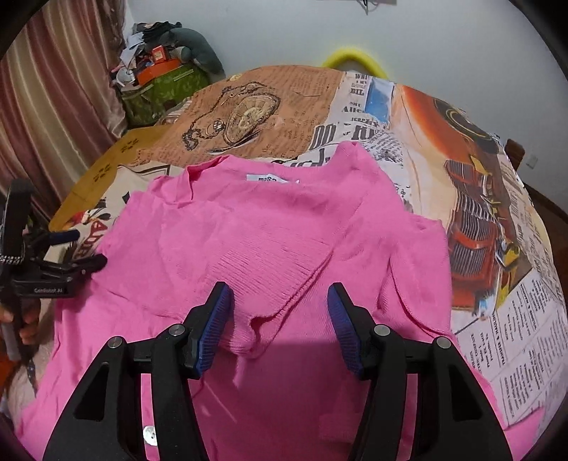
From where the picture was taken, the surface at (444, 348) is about 55 mm away.
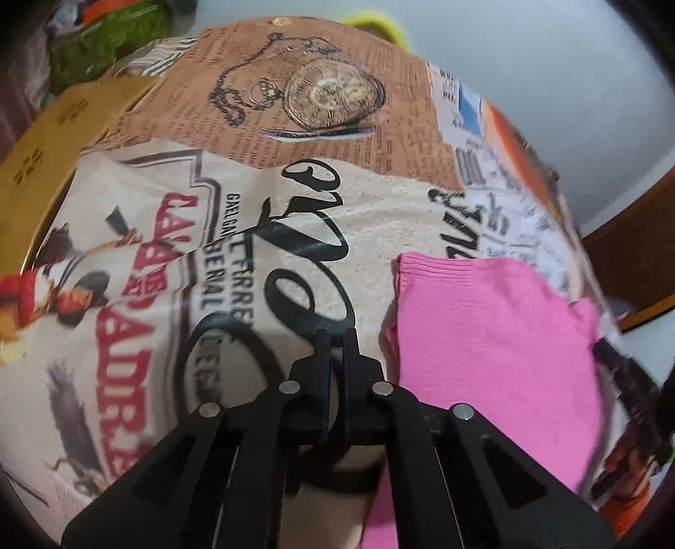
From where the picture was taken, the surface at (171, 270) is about 140 mm away.
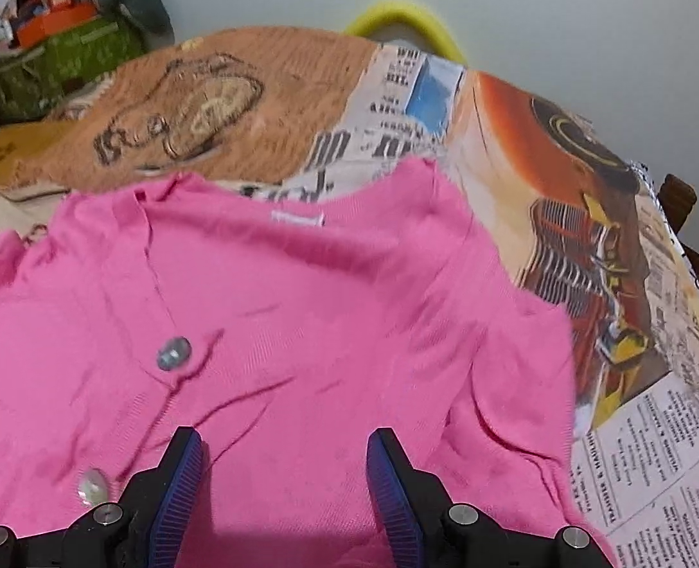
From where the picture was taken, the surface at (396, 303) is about 164 mm away.
